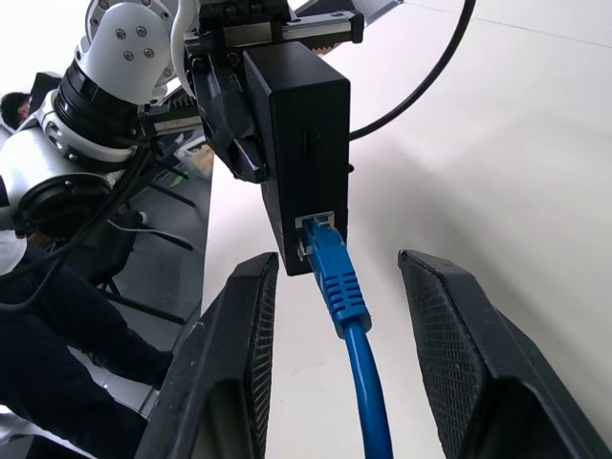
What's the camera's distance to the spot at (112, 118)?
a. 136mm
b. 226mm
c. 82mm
b. 226mm
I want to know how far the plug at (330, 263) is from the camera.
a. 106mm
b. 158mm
a. 106mm
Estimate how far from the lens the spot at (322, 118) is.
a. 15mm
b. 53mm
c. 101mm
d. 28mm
c. 101mm
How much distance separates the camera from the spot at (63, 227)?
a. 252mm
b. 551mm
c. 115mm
a. 252mm
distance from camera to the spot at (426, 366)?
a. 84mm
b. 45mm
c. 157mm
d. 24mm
a. 84mm
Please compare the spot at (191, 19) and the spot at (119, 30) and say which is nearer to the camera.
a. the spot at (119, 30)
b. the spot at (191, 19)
b. the spot at (191, 19)
